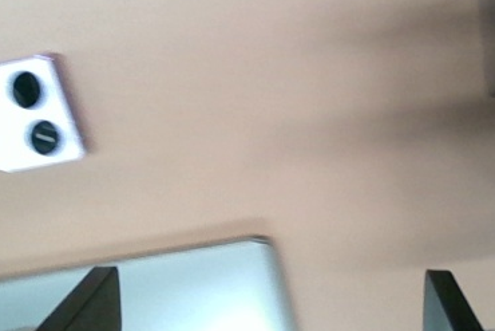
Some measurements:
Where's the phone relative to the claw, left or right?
Left
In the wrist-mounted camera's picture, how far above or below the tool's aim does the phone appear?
Up: 1.6 centimeters
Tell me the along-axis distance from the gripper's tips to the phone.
25.5 centimeters
